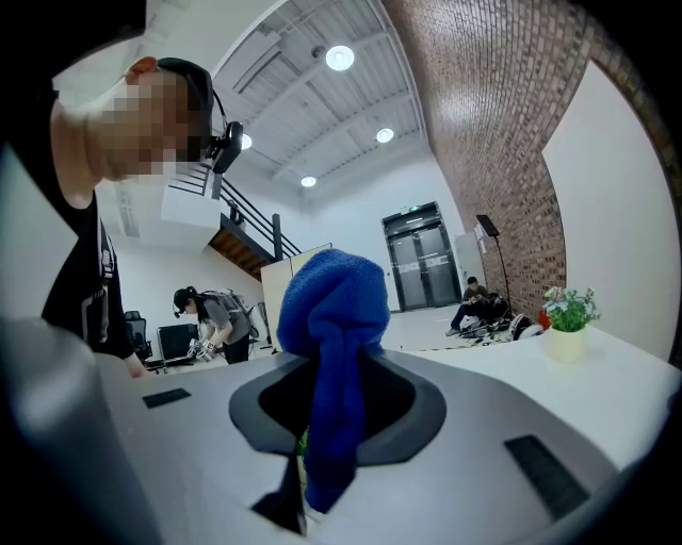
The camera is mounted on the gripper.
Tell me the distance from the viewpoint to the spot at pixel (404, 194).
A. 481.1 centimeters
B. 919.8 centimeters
A. 481.1 centimeters
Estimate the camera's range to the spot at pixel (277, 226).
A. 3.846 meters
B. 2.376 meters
A. 3.846 meters
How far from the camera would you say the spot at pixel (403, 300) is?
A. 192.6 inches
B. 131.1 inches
A. 192.6 inches
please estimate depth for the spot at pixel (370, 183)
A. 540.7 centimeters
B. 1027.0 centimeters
A. 540.7 centimeters
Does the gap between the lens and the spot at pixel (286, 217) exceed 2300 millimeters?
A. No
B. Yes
B. Yes
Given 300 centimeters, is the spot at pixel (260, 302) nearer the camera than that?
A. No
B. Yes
A. No
